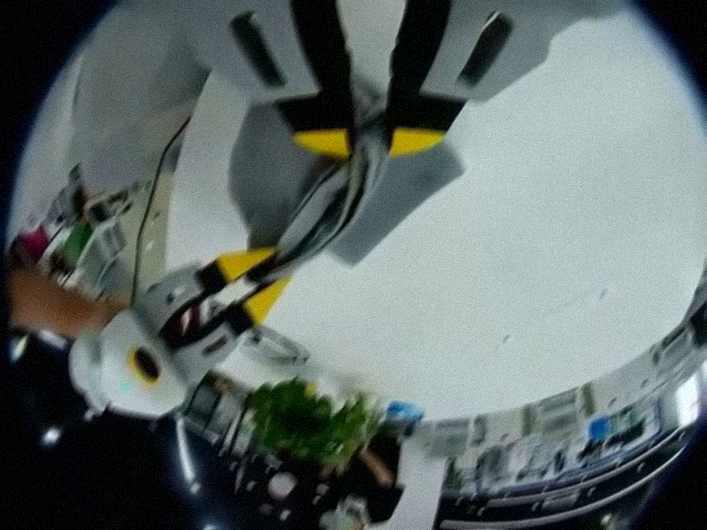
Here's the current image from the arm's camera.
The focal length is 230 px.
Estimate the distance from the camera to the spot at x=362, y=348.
~46.8 cm
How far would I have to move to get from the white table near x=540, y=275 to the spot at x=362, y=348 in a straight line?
~36.3 cm
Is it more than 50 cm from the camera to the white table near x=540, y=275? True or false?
false
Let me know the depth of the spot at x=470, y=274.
~27.4 cm
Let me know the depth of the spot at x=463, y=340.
~37.3 cm
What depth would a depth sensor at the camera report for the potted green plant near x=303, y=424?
~49.0 cm
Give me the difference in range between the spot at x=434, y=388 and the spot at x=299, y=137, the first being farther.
~46.6 cm
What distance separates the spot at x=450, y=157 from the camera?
~18.8 cm
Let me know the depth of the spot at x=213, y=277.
~16.5 cm
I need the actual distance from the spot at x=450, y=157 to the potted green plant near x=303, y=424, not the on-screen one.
~64.6 cm
